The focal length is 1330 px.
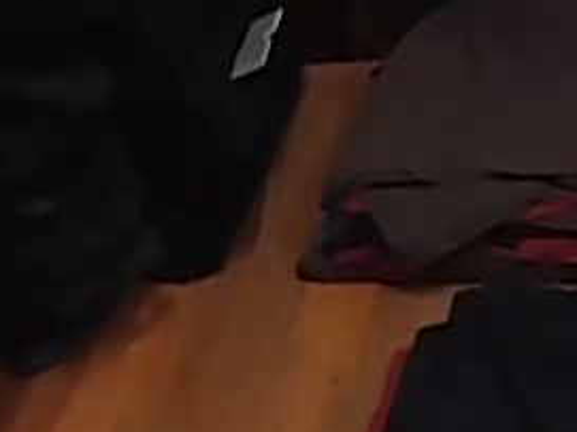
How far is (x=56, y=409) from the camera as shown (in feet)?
3.896

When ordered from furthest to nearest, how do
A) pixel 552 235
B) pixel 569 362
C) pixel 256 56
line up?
pixel 256 56 > pixel 552 235 > pixel 569 362

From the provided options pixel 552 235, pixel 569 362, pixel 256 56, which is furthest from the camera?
pixel 256 56

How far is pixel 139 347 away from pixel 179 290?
0.279 ft

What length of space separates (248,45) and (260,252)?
0.244m

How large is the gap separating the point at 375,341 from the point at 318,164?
31.4cm

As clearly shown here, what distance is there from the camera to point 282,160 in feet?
4.691

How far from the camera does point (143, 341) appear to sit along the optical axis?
49.96 inches

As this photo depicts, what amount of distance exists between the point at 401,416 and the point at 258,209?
38.1cm

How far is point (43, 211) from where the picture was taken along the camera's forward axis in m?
1.166

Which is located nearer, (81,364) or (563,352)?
(563,352)

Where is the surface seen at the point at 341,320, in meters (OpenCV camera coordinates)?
(0.049, 0.095, 1.221)

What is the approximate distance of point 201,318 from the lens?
1279 millimetres

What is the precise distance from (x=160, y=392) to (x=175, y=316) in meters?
0.142

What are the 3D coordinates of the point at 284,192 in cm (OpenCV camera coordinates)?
(-0.4, -2.5, 141.5)

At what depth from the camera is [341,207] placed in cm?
129.7

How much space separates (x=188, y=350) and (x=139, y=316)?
0.103 meters

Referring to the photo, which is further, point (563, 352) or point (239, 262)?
point (239, 262)

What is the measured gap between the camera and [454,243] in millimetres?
1289

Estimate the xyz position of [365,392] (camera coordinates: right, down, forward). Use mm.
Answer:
(67, 153, 1166)

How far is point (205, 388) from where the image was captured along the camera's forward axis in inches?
45.82

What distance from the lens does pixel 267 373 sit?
1163mm

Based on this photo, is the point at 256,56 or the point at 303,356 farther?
the point at 256,56
